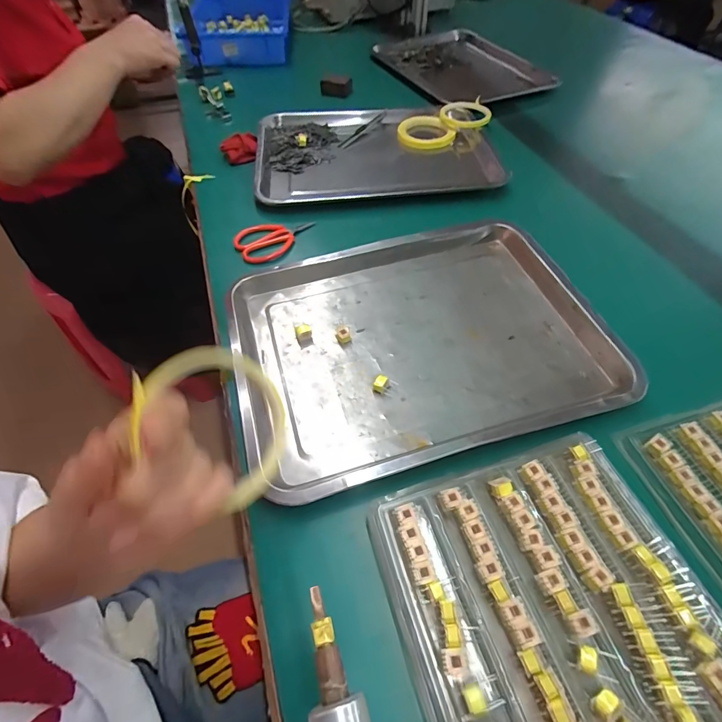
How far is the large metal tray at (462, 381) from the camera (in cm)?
41.1
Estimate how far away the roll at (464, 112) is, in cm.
71.7
